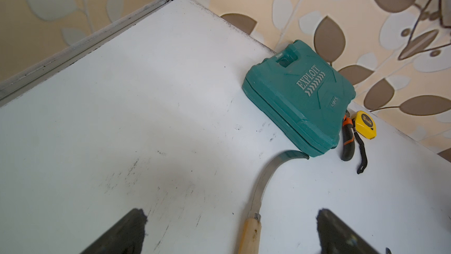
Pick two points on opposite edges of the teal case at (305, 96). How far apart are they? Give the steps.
True size ≈ 17.9 cm
Edge pixels: (267, 58), (339, 130)
Size in the image = sqrt((339 - 267)^2 + (130 - 58)^2) = 102 px
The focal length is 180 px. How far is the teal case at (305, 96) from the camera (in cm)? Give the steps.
Depth = focal length * true size / size in the image = 180 * 17.9 / 102 = 31.6 cm
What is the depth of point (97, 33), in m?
0.34
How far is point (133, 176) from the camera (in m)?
0.20
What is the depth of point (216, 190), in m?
0.23
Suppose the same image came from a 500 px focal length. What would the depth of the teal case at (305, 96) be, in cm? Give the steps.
Depth = focal length * true size / size in the image = 500 * 17.9 / 102 = 87.7 cm
